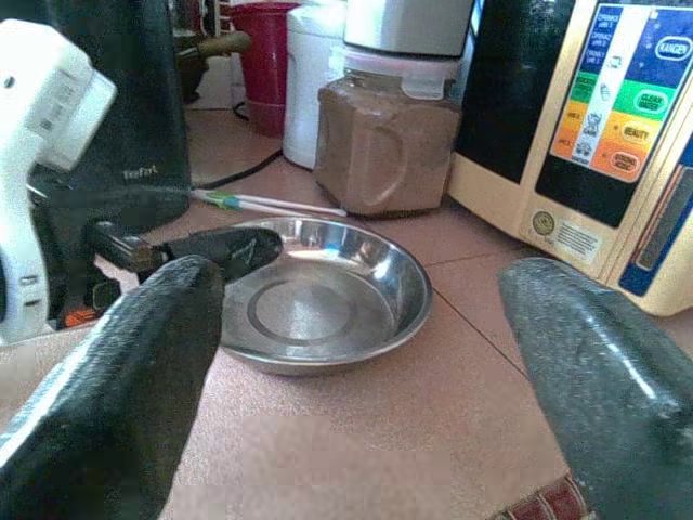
Is it the case that the spot at pixel (156, 251) lies farther from the camera than the spot at pixel (443, 343)? Reply YES or NO.
NO
Tell me: the spot at pixel (178, 135) or the spot at pixel (662, 17), which is nearer the camera?
the spot at pixel (662, 17)
Work out how far the spot at pixel (662, 17) is from the spot at pixel (156, 251). [centimeters]
31.0 centimetres
Taking 15 centimetres as the threshold, is the spot at pixel (377, 291) beyond it from the camera? Reply YES or NO.
YES
distance camera the spot at pixel (629, 69)
[centimeters]
27.0 centimetres
The spot at pixel (381, 406) — depth (centimeters)?
23.2 centimetres
How long would a straight line from the spot at pixel (443, 343) to the spot at pixel (377, 291) be (centimeters)?
6.1 centimetres
